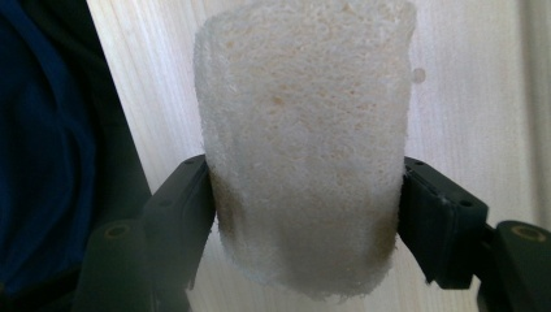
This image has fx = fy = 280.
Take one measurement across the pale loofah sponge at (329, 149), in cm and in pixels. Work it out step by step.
True span ~ 5.3 cm
Edge pixels: (204, 149), (404, 149)
Span in pixels = 404 - 204 = 200 px
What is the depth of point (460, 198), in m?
0.069
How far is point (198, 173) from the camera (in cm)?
8.6
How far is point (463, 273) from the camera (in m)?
0.070
